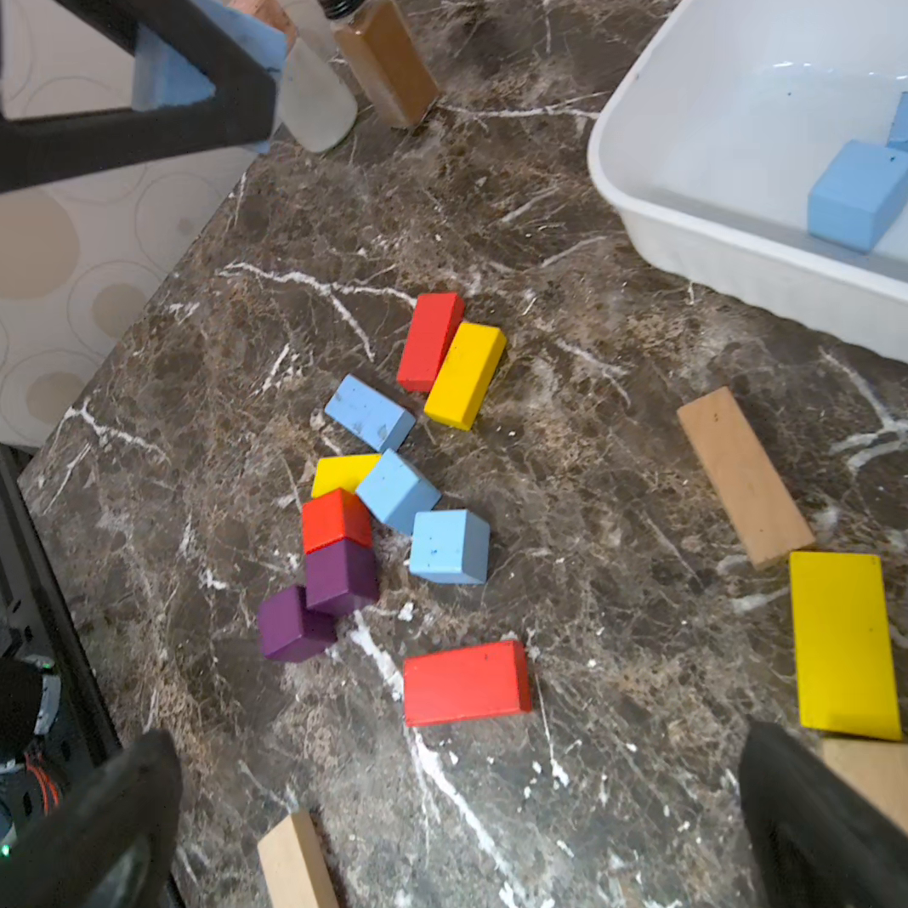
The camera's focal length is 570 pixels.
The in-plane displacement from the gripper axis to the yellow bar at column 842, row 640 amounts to 14.2 cm right and 7.1 cm down.
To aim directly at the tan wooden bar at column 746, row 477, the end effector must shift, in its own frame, down.
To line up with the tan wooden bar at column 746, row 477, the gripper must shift right.
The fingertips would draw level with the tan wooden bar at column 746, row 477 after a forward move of 15.2 cm.
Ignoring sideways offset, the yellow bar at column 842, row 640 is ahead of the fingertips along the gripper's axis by 9.6 cm.
